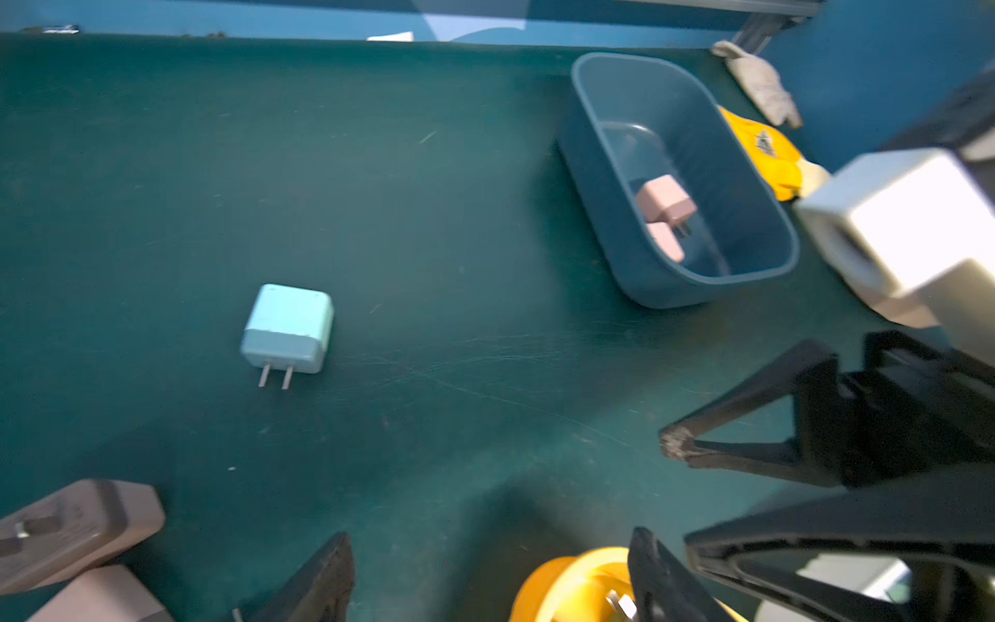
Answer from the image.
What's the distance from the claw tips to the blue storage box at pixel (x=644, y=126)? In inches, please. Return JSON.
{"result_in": 16.9}
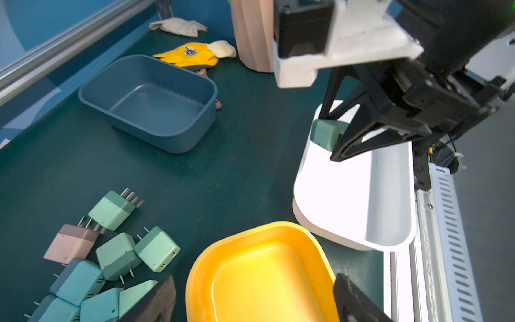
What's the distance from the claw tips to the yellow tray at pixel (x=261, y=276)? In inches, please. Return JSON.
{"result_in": 6.9}
